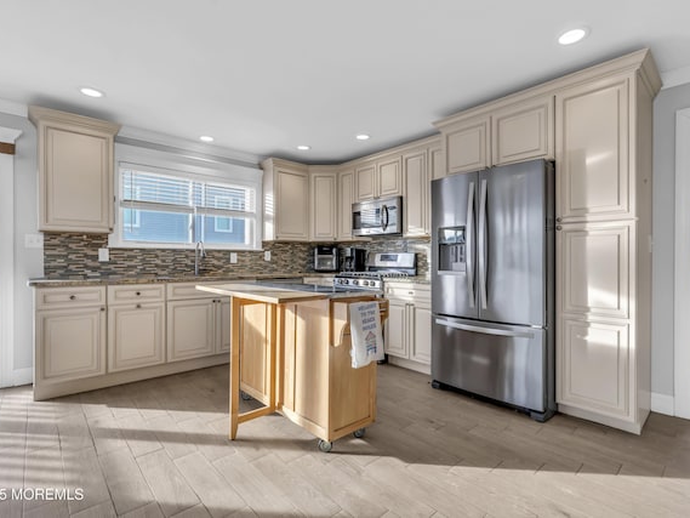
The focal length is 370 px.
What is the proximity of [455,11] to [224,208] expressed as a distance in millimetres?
3355

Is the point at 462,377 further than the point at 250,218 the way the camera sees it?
No

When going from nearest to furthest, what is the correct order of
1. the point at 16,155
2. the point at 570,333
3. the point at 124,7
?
the point at 124,7
the point at 570,333
the point at 16,155

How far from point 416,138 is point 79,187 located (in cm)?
331

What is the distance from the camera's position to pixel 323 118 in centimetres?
353

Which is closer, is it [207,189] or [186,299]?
[186,299]

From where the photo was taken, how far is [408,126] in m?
3.74

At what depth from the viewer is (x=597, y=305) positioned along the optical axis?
244cm

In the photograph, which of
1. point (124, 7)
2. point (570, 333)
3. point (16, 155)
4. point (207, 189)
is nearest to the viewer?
point (124, 7)

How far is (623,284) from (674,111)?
1361mm

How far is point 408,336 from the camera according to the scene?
375 cm

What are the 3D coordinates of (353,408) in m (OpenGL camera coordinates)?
(0.05, -0.91, -2.27)

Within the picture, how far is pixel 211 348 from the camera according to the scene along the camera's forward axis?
3.87 m

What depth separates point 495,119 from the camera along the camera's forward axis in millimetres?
2939

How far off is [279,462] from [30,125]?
352 centimetres

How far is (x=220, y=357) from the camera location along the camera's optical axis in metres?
4.02

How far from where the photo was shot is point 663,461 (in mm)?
2013

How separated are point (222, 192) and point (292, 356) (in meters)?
2.81

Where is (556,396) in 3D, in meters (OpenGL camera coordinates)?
(1.49, -0.97, -2.61)

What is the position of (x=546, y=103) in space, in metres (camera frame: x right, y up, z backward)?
(1.45, 1.12, -2.67)

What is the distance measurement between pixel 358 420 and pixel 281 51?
7.80 feet

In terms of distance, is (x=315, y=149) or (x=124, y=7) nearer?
(x=124, y=7)

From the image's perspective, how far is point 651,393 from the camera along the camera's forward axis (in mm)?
2693
